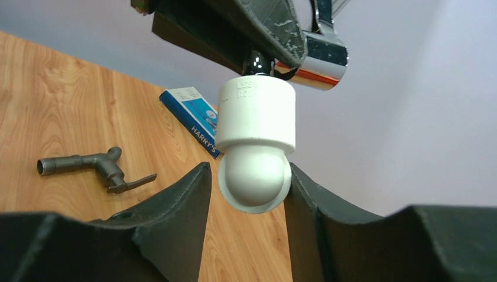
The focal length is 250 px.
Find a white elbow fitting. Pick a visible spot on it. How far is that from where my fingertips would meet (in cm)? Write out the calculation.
Where the fingertips would meet: pixel (235, 170), depth ~ 14.9 cm
White elbow fitting: pixel (256, 117), depth ~ 10.5 cm
Forward = object depth - fingertip depth = 10.5 - 14.9 = -4.4 cm
Right of the fingertips ~ 1.0 cm
Down from the fingertips ~ -2.7 cm
Straight-line distance = sqrt(forward**2 + right**2 + down**2) = sqrt((-4.4)**2 + 1.0**2 + (-2.7)**2) = 5.3 cm
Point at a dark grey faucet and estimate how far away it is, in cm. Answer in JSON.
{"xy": [59, 164], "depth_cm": 30.7}
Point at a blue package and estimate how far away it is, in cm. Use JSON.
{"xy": [183, 101], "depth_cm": 58.6}
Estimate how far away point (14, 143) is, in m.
0.306
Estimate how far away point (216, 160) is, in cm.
56.6
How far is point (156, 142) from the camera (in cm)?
47.6
